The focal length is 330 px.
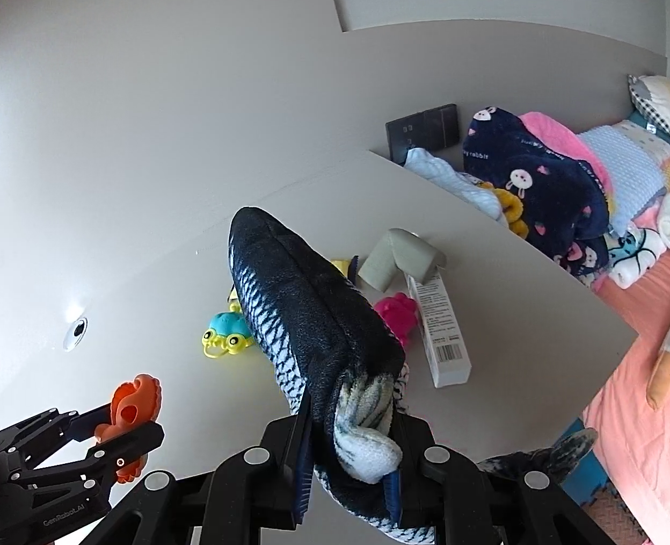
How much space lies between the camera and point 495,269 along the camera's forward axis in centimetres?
30.7

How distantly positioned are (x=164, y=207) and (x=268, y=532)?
17.11 inches

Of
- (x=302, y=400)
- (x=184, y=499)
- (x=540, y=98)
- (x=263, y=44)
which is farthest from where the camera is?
(x=540, y=98)

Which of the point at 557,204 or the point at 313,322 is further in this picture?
the point at 557,204

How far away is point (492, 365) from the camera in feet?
0.784

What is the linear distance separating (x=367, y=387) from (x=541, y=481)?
57 millimetres

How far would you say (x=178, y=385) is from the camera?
0.297 m

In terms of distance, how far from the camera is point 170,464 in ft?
0.777

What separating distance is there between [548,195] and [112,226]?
656mm

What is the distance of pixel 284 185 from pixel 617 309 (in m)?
0.697

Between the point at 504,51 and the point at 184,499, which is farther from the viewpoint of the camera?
the point at 504,51

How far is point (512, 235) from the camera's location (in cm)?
33.4

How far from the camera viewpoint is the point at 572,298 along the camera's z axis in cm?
26.0

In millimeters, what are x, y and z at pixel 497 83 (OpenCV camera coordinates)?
(349, -432, 581)

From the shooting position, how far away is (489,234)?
342 millimetres

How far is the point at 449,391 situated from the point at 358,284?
0.143 m

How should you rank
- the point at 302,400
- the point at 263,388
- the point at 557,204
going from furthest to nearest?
the point at 557,204 > the point at 263,388 > the point at 302,400

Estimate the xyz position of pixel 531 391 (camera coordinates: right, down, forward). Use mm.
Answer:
(155, 90, 215)

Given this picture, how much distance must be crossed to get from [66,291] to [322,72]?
0.525 meters

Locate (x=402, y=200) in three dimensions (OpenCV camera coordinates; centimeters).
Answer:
(8.8, -9.5, 41.9)

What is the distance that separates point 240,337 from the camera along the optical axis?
0.954 feet

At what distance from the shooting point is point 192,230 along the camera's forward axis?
1.571ft

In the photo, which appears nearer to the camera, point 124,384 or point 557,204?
point 124,384
